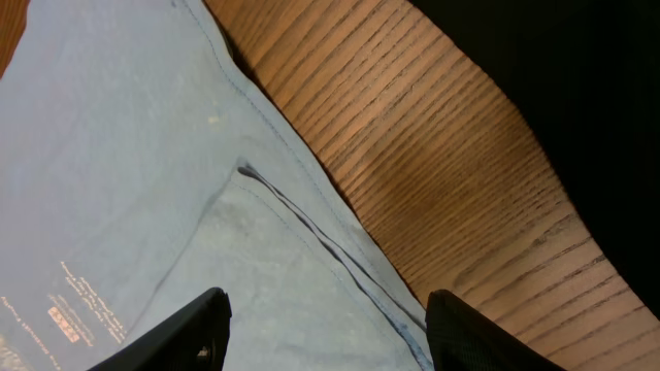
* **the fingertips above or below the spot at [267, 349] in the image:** above
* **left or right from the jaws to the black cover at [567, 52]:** right
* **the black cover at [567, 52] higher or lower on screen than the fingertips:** higher
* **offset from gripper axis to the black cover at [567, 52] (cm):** 9.9 to the right, 6.4 up
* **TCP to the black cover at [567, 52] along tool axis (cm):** 7.6
